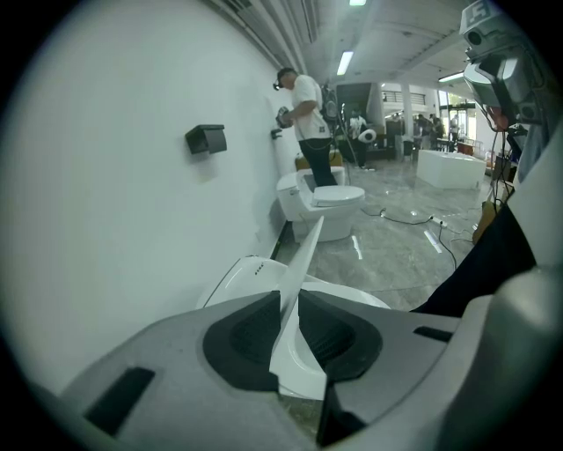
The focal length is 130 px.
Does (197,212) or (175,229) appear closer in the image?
(175,229)

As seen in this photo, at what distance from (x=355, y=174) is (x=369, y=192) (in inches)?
44.80

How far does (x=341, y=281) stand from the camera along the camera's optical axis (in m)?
0.89

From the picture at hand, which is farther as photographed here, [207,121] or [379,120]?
[379,120]

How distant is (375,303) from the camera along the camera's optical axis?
0.35m

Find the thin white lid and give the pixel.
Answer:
(299, 265)

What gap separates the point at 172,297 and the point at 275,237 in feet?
3.27

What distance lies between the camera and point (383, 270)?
846 mm

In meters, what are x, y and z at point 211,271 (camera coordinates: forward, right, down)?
(0.572, -0.361, 0.222)

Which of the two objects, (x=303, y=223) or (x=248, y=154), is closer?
(x=248, y=154)

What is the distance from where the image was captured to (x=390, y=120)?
3186mm

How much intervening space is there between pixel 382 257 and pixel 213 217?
4.043ft

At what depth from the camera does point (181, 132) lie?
422 millimetres

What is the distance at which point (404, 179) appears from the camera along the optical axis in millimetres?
2111

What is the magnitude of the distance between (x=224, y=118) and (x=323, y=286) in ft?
3.50

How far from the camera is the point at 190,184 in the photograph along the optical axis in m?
0.49

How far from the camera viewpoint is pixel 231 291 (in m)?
0.34

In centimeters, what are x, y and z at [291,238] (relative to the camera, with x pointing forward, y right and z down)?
(143.5, 5.2, 13.9)
